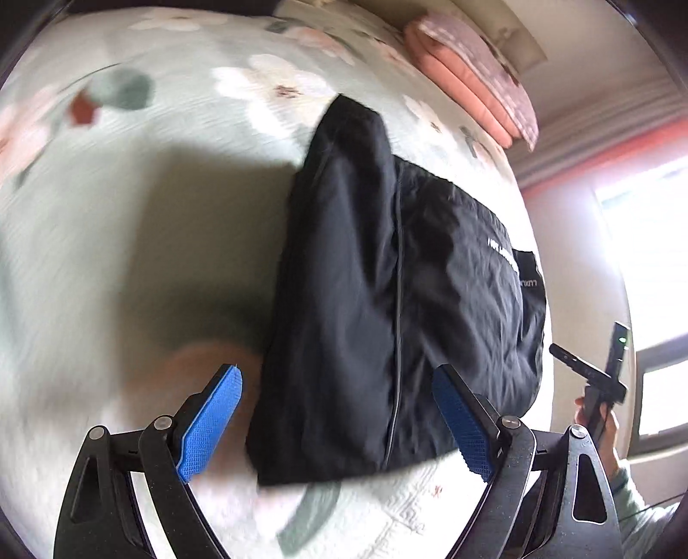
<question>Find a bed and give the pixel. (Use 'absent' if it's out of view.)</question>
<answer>(129, 241)</answer>
